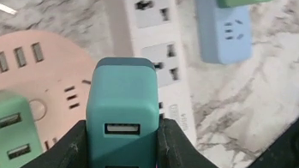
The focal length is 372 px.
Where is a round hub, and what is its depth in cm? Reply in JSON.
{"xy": [50, 76], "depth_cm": 25.5}
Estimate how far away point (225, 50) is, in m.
0.34
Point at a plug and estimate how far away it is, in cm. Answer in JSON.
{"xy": [122, 125], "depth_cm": 12.7}
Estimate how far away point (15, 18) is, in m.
0.27
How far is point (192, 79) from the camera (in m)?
0.36
